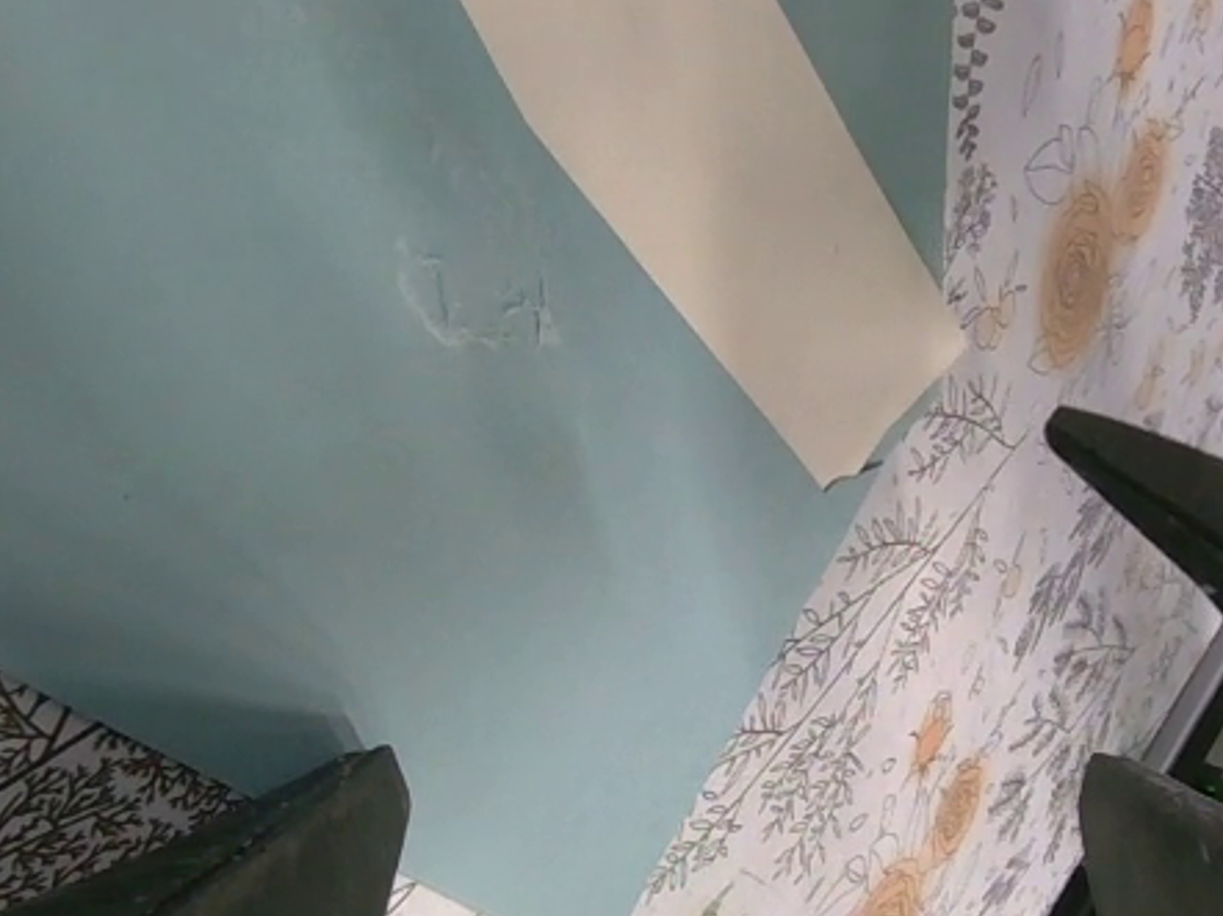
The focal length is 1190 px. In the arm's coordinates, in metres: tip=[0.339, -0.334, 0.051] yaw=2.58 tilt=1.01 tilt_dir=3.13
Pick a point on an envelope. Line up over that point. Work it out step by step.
Envelope: at (120, 372)
Where the gripper would land: (510, 698)
Offset right in the image ≈ -0.047 m
Offset up in the image ≈ 0.053 m
Image right, in the arm's axes = (cos(yaw), sin(yaw)) = (cos(2.58), sin(2.58)) = (-0.846, 0.533)
Image up, in the arm's axes = (-sin(yaw), cos(yaw)) = (-0.533, -0.846)
Move = offset right × image right + offset up × image up = -0.047 × (-0.846, 0.533) + 0.053 × (-0.533, -0.846) = (0.012, -0.070) m
New position = tip + move = (0.339, -0.334) + (0.012, -0.070) = (0.351, -0.404) m
Length of the move = √(0.012² + (-0.070)²) = 0.071 m
Lined up already (within 0.02 m)? 0.071 ≥ 0.02, so no
